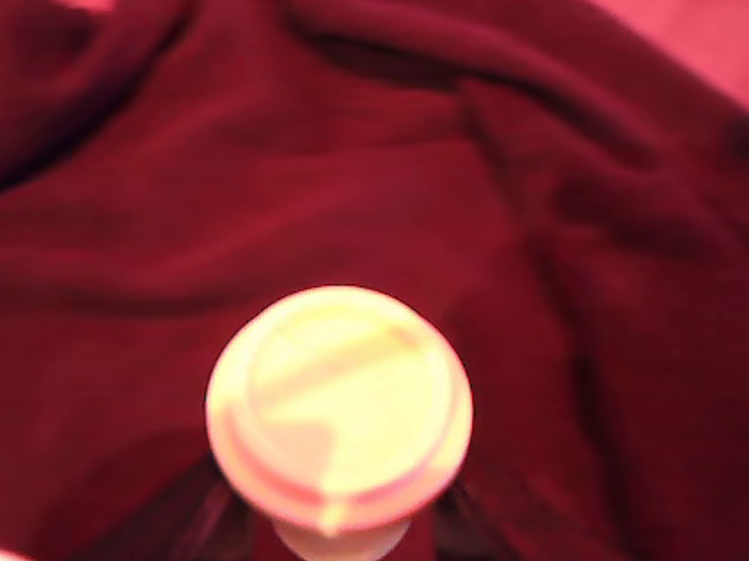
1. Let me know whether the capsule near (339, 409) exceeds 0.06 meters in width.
nope
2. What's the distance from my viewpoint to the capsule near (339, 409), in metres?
0.106 meters from the camera.
